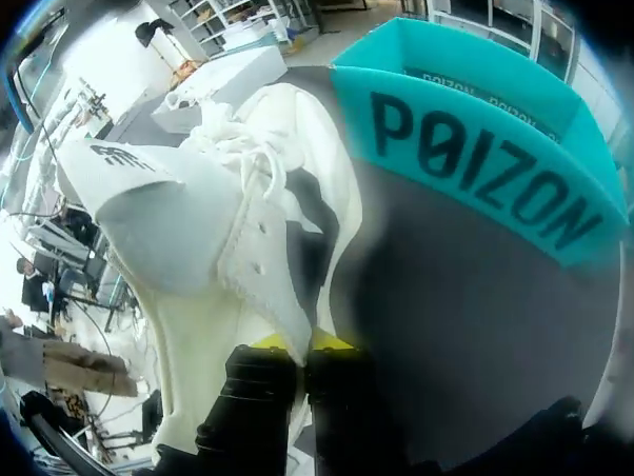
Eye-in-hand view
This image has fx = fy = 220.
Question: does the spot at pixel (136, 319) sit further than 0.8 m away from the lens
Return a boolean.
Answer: true

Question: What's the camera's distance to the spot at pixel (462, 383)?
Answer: 17.6 cm from the camera.

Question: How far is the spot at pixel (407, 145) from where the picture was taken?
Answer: Depth: 23.5 cm.

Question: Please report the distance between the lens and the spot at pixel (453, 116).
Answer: 15.7 cm or so.

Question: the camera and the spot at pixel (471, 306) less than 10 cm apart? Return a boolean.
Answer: false

